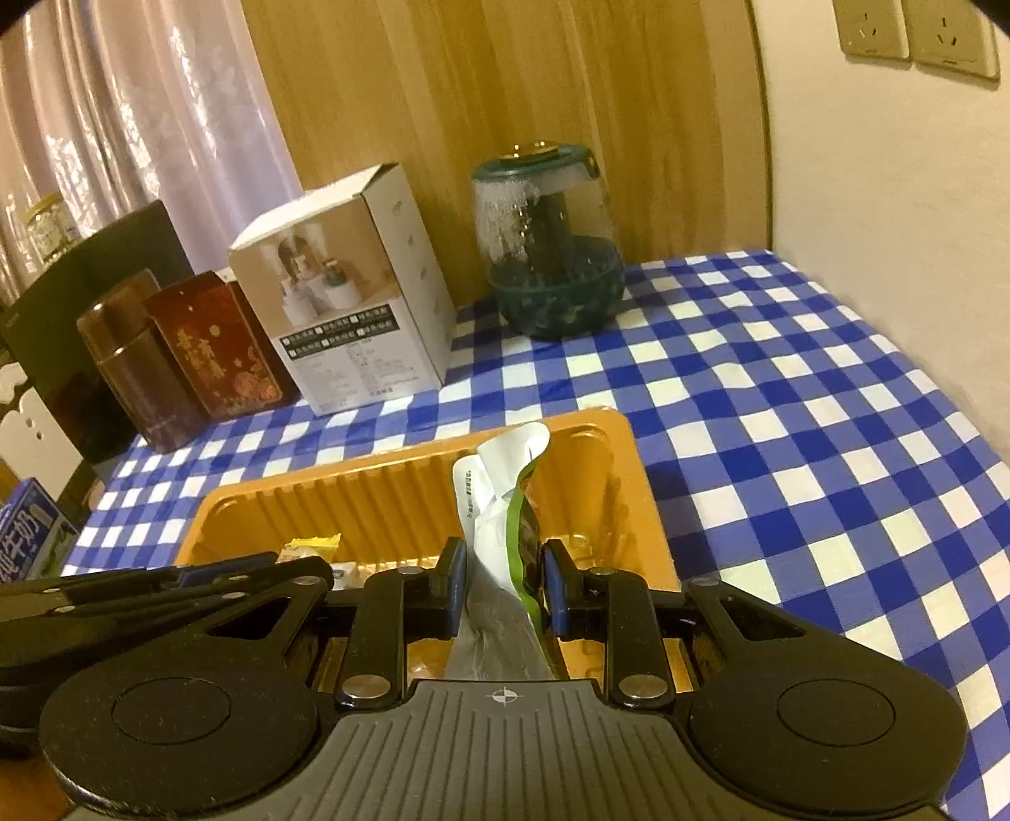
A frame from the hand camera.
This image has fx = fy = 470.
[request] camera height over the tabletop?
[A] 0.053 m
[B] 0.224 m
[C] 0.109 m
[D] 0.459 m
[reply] [B]
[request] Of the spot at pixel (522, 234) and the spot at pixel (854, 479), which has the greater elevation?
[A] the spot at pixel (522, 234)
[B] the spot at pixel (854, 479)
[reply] [A]
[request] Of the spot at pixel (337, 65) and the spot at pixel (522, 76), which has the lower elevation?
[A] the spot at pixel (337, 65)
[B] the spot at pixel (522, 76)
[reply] [B]
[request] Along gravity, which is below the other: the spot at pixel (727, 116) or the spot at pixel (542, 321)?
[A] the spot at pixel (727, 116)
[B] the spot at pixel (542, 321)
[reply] [B]
